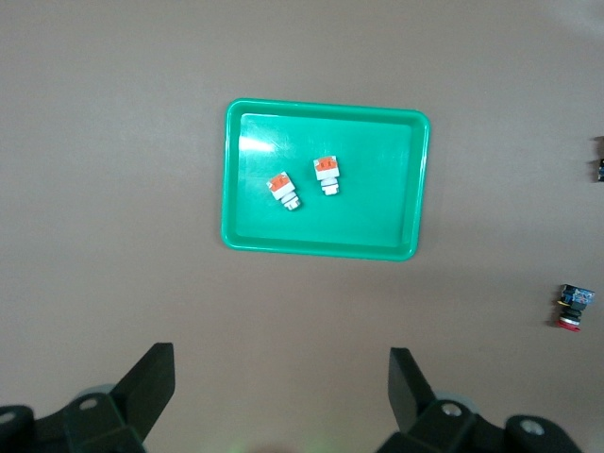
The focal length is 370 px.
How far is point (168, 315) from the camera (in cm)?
67.7
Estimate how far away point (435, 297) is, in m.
0.670
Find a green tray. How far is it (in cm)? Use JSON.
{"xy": [370, 221], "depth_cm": 64.9}
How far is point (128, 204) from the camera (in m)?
0.647
